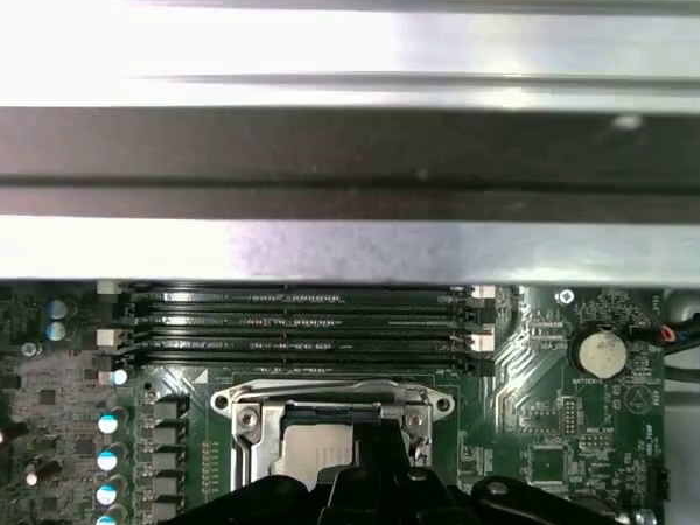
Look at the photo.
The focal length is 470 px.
Operator: Who's farther from the camera here, the round coin battery near (595, 354) or the spot at (369, 503)?
Robot: The round coin battery near (595, 354)
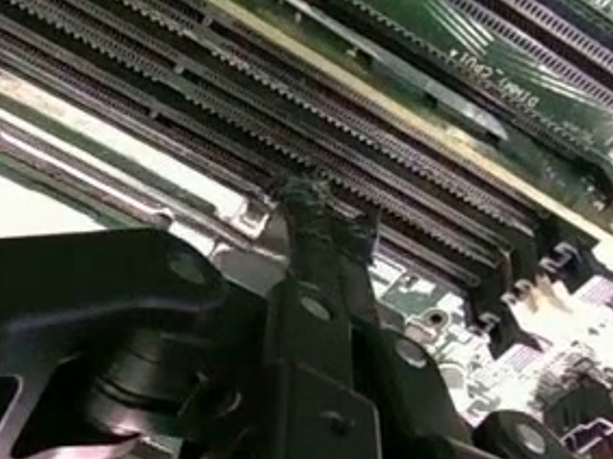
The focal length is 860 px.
Operator: Who's farther from the camera here, the spot at (20, 122) or the spot at (18, 273)?
Robot: The spot at (20, 122)
